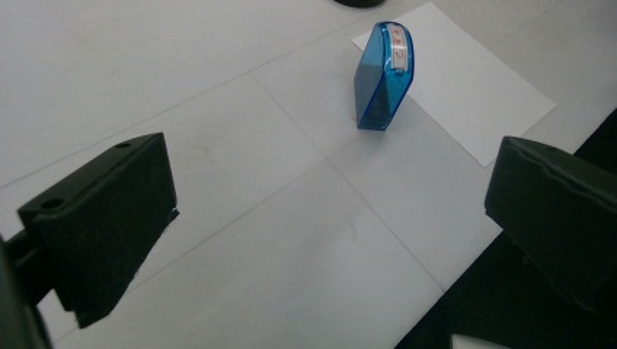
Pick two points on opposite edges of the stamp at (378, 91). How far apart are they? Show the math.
Real size ≈ 6.8 cm
Edges: (367, 128), (401, 24)
Size in the image = √((401 − 367)² + (128 − 24)²) = 109 px
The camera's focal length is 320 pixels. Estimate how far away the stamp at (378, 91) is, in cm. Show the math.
Depth = focal length × real size ÷ size in the image = 320 × 6.8 ÷ 109 = 20.0 cm
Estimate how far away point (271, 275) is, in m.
0.17
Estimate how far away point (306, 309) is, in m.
0.17
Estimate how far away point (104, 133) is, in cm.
19.9
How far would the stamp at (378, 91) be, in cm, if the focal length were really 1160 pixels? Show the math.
Depth = focal length × real size ÷ size in the image = 1160 × 6.8 ÷ 109 = 72.4 cm
